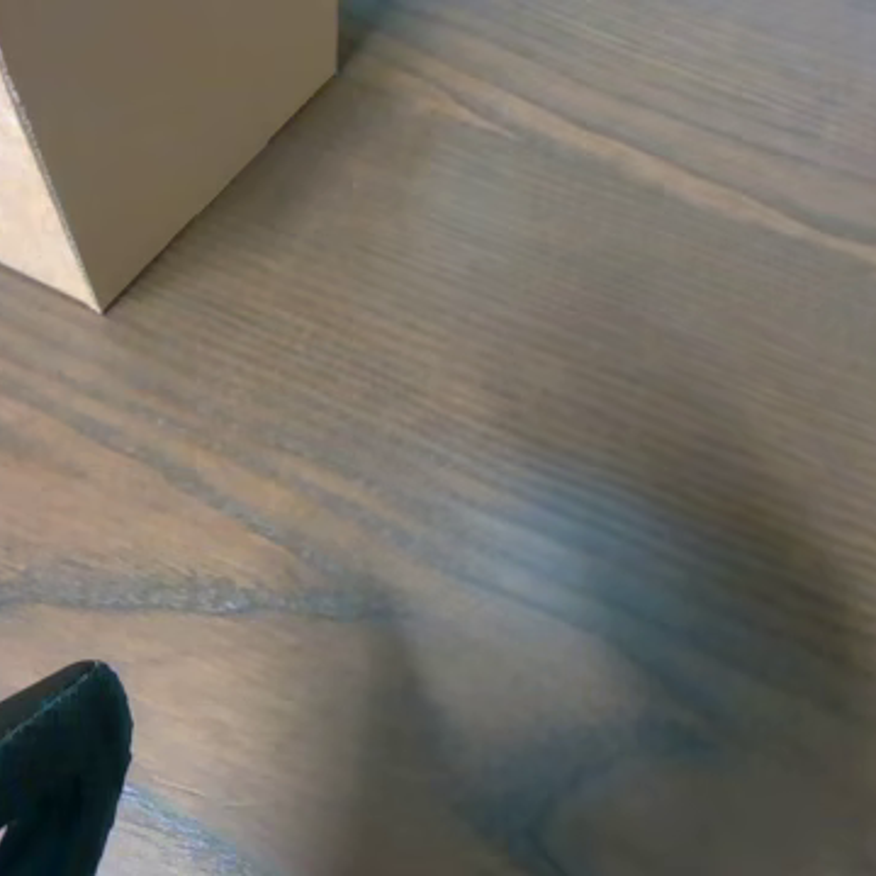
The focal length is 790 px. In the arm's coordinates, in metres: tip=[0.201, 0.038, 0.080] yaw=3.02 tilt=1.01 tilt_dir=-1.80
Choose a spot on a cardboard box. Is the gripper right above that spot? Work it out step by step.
Cardboard box: pixel (40, 122)
Where the gripper would land: (430, 822)
Gap right in the image ≈ -0.099 m
Gap up in the image ≈ 0.129 m
Image right, in the arm's axes = (cos(yaw), sin(yaw)) = (cos(3.02), sin(3.02)) = (-0.993, 0.121)
Image up, in the arm's axes = (-sin(yaw), cos(yaw)) = (-0.121, -0.993)
Move = gap right × image right + gap up × image up = -0.099 × (-0.993, 0.121) + 0.129 × (-0.121, -0.993) = (0.083, -0.140) m
Goal = tip + move = (0.201, 0.038) + (0.083, -0.140) = (0.284, -0.102) m
Distance to move = √(0.083² + (-0.140)²) = 0.163 m
Lined up (within 0.02 m)? 0.163 ≥ 0.02, so no
